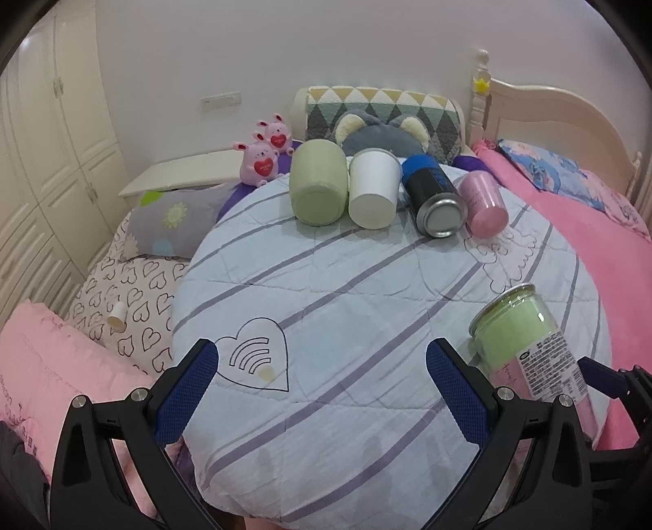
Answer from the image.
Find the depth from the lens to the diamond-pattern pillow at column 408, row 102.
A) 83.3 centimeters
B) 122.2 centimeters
A
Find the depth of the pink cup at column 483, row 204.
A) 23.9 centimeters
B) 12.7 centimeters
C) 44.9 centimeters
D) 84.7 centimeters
A
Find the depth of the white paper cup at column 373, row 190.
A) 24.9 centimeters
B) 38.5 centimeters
A
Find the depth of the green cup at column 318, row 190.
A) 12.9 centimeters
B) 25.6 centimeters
B
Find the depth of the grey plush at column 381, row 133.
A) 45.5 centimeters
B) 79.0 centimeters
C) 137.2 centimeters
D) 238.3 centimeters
B
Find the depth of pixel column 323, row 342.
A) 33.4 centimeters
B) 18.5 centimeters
B
